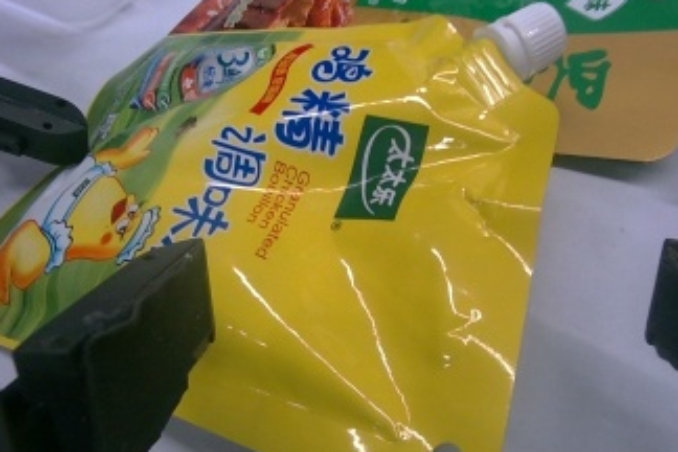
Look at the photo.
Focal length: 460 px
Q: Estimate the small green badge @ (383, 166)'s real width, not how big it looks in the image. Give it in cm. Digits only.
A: 1.8
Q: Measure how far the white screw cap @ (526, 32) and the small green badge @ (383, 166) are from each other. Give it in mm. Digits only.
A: 68
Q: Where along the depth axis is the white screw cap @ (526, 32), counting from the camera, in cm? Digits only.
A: 14.9
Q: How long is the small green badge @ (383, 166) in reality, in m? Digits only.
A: 0.031
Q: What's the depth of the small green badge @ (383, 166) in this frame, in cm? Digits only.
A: 13.3
